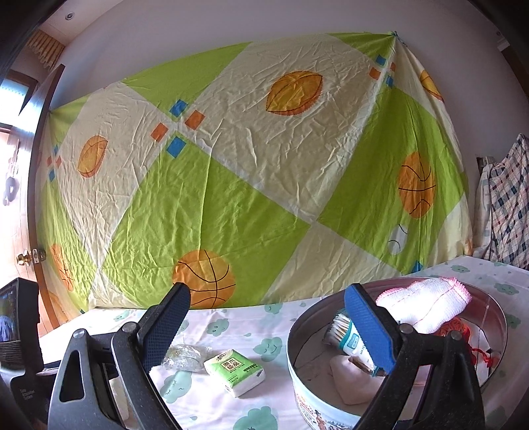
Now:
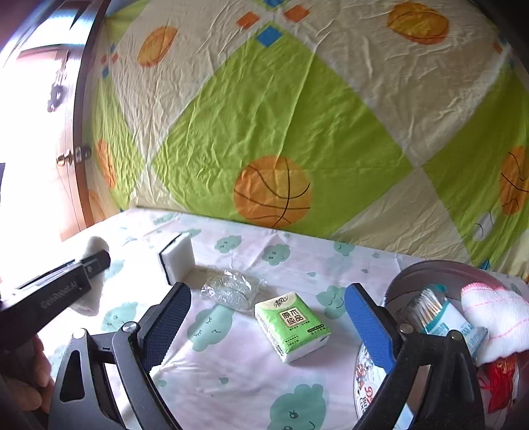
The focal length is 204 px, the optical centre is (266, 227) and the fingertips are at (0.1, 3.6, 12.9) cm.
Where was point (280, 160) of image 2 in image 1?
[201, 252]
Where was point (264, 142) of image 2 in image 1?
[186, 241]
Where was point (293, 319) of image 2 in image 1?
[231, 365]
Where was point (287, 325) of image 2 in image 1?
[228, 370]
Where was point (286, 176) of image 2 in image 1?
[209, 264]
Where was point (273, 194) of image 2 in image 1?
[203, 280]
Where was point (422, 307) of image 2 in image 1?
[335, 329]
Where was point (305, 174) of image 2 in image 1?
[222, 259]
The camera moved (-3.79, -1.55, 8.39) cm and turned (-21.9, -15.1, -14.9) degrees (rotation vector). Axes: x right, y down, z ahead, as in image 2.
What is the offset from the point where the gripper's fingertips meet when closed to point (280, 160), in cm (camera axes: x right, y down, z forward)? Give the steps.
In image 1: (201, 252)
Lens distortion: too large to triangulate
Estimated depth ≈ 32.4 cm
Right of the camera ≈ 2.3 cm
Down from the camera ≈ -11.2 cm
Offset = (right, down, depth) − fingertips = (2.3, -11.2, 32.4) − (0.1, 3.6, 12.9) = (2.2, -14.8, 19.5) cm
Between the fingers? no
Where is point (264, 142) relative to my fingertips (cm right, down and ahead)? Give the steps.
In image 1: (186, 241)
Lens distortion: too large to triangulate
Estimated depth ≈ 31.8 cm
Right of the camera ≈ -0.4 cm
Down from the camera ≈ -14.2 cm
Offset = (right, down, depth) − fingertips = (-0.4, -14.2, 31.8) − (0.1, 3.6, 12.9) = (-0.5, -17.8, 18.9) cm
Between the fingers? no
